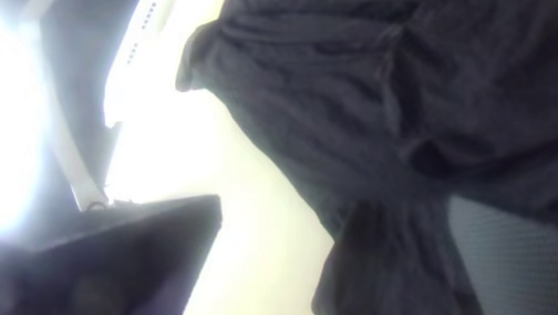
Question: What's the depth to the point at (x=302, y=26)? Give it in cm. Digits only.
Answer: 43.1

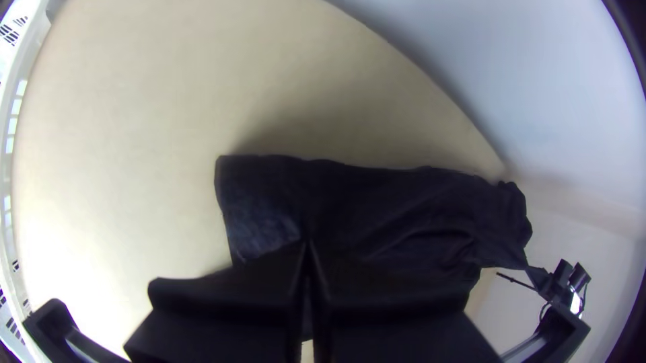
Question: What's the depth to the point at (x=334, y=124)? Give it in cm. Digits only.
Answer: 22.1

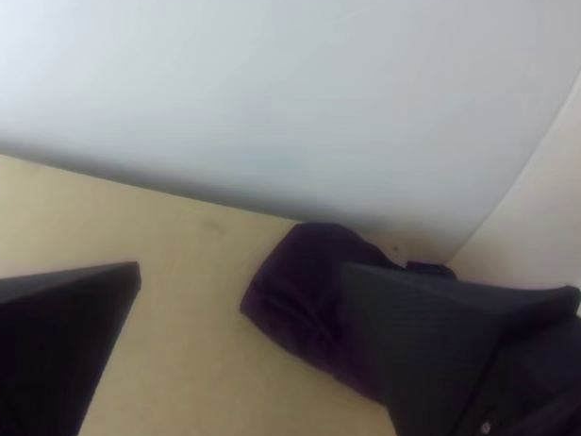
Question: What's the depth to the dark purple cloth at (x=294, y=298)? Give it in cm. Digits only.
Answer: 34.1

